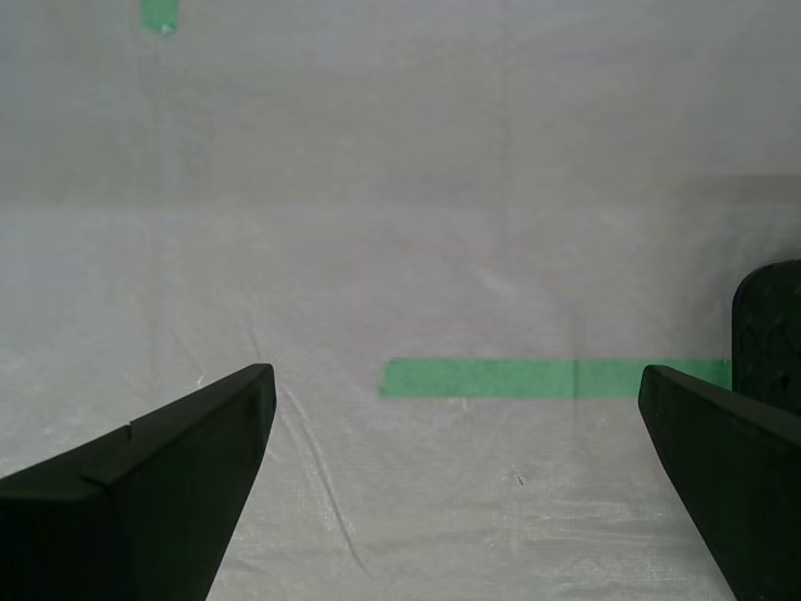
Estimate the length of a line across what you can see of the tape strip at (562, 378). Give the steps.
Real size ≈ 17.4 cm
Endpoints: (383, 378), (731, 379)
Size in the image = √((731 - 383)² + (379 - 378)²) = 348 px
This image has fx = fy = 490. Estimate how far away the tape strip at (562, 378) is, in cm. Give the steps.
Distance = focal length × real size / size in the image = 490 × 17.4 / 348 = 24.5 cm
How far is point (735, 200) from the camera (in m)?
0.243
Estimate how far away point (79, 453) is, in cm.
6.5
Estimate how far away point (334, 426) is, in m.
0.240
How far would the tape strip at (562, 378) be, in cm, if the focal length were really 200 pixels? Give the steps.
Distance = focal length × real size / size in the image = 200 × 17.4 / 348 = 10.0 cm
